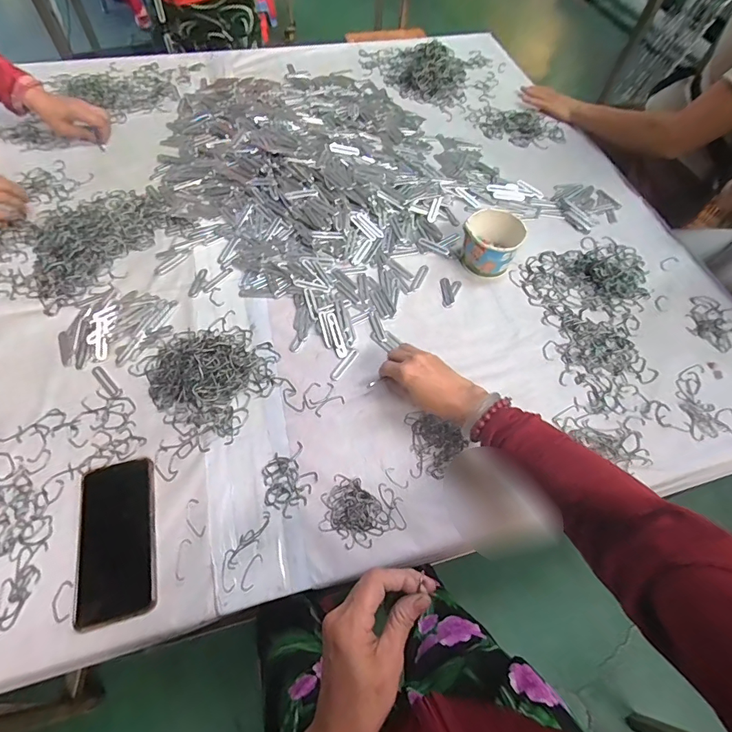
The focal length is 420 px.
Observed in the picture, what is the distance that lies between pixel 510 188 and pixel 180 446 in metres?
0.740

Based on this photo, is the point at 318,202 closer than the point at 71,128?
Yes

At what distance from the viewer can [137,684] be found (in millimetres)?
1014

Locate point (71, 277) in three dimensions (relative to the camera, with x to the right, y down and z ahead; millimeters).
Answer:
(-459, -138, 652)

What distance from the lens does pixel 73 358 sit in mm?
586

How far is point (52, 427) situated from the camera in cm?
53.2

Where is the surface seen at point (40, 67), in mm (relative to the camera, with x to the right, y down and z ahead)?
(-740, -681, 951)

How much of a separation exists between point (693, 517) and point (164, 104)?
3.791 feet

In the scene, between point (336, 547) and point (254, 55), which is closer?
point (336, 547)

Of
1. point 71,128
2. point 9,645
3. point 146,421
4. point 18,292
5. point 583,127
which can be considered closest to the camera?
point 9,645

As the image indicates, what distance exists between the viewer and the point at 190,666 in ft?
3.451

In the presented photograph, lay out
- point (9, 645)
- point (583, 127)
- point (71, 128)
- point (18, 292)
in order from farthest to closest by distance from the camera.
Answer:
point (583, 127)
point (71, 128)
point (18, 292)
point (9, 645)

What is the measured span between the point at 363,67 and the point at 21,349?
984 mm

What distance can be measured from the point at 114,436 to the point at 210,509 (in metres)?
0.162

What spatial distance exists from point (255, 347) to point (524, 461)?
390 millimetres

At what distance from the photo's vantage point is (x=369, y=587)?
304 millimetres

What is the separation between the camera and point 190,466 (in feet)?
1.689

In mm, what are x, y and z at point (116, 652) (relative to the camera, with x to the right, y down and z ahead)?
(-252, 290, 422)

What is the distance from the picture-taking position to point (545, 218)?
78.5 cm

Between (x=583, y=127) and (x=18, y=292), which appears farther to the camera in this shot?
(x=583, y=127)

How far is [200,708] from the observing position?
1026 mm

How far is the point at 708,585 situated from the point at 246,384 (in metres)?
0.504

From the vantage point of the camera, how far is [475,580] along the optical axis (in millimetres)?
1271
